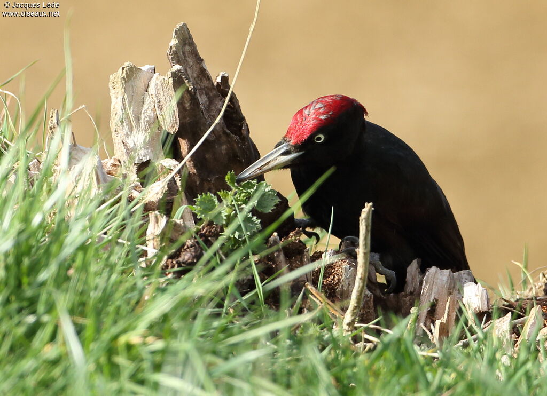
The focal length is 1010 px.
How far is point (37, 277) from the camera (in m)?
0.616
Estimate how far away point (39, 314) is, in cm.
60.2
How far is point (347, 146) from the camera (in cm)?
95.2
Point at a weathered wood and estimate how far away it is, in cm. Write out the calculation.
Pixel: (203, 115)
Opposite edges: (180, 23), (225, 187)
Size in pixels = sqrt((225 - 180)^2 + (187 - 23)^2) = 170 px
Actual size ≈ 15.0 cm
Distance = focal length * actual size / size in pixels = 1010 * 15.0 / 170 = 89.1 cm
